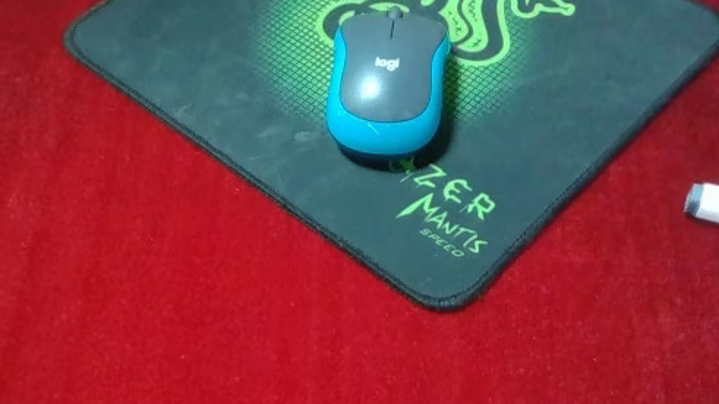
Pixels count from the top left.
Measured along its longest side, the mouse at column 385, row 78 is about 7.6 cm.
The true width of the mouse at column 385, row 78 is 5.4 cm.
